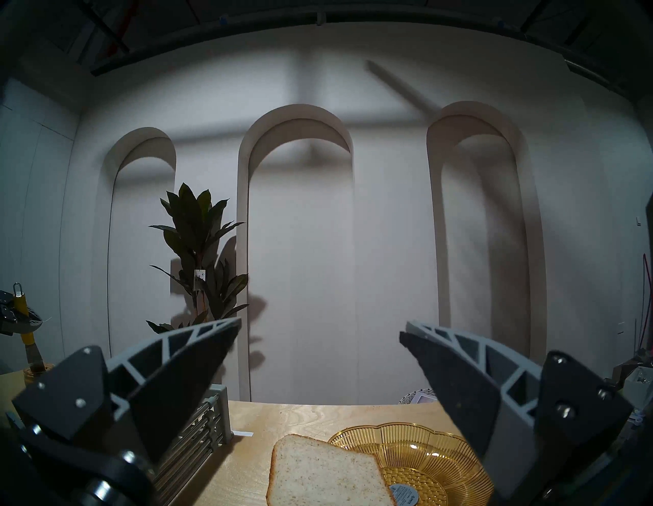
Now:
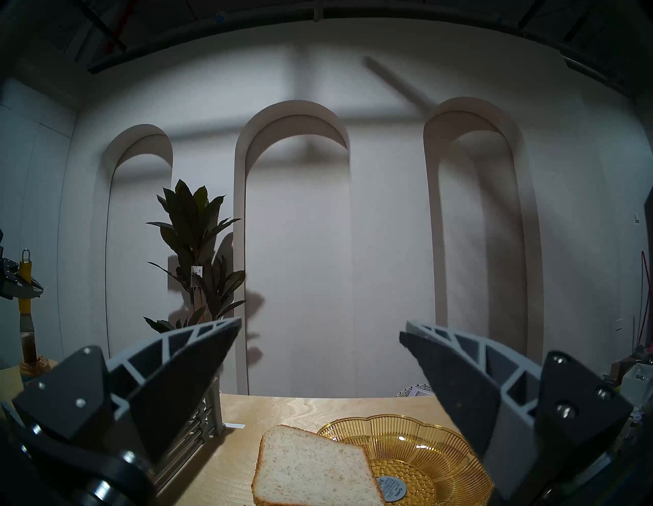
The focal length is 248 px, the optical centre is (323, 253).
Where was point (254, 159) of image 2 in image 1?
[257, 163]
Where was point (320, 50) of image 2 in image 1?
[323, 54]
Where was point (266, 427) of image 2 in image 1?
[275, 434]
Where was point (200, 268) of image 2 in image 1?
[203, 272]
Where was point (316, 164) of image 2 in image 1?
[319, 168]
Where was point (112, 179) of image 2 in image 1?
[115, 182]
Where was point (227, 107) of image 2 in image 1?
[230, 111]
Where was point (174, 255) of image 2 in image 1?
[176, 258]
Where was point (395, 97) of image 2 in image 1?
[398, 101]
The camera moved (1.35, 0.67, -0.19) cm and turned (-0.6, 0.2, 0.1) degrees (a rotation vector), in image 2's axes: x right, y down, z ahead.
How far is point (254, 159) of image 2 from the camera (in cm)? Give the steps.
Same point in image 1: (257, 163)
Lens distortion: small
With the camera's turn undone = (257, 163) rotated by (0.6, -0.2, -0.1) degrees = (256, 160)
Parallax in x = 256 − 254 = 2 px, too small to triangulate
Depth ≈ 186.0 cm
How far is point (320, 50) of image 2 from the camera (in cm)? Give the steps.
Same point in image 1: (323, 54)
Lens distortion: too large to triangulate
Depth ≈ 169.7 cm
